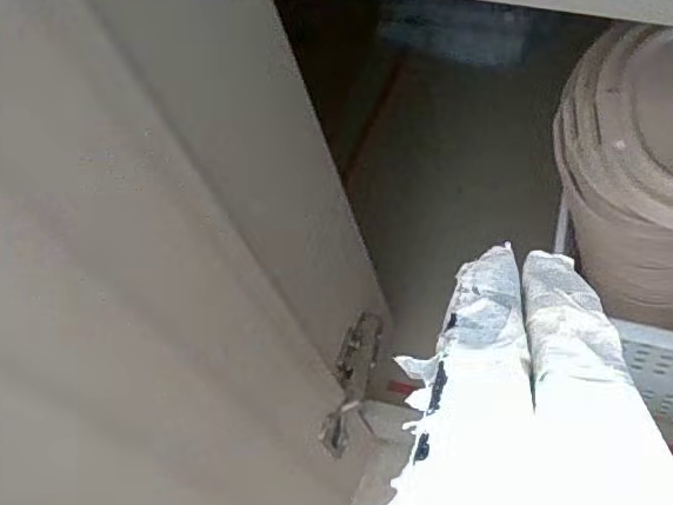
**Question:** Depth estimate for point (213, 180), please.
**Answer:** It's roughly 35.2 cm from the lens.

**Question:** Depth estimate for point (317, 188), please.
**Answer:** It's roughly 46.9 cm from the lens.

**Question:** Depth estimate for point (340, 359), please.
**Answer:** It's roughly 56.4 cm from the lens.

